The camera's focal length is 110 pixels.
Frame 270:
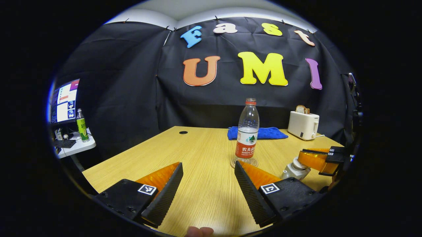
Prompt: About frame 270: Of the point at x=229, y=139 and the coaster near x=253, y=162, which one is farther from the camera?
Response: the point at x=229, y=139

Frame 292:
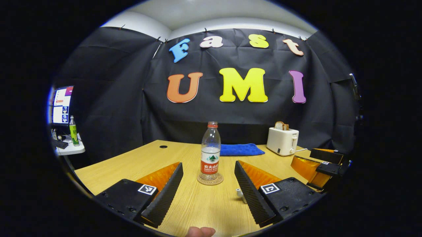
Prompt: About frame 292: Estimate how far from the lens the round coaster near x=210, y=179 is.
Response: 282 millimetres

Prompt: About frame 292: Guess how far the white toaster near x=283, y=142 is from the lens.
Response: 434 millimetres

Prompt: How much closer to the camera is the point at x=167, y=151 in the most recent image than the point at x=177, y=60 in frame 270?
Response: 179 millimetres

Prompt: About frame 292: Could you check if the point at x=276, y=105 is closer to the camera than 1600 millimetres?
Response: yes

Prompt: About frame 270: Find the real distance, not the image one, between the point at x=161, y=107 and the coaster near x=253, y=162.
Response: 779 millimetres

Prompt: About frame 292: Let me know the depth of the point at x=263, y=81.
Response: 663 millimetres

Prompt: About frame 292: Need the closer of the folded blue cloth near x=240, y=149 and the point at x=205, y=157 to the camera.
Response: the point at x=205, y=157

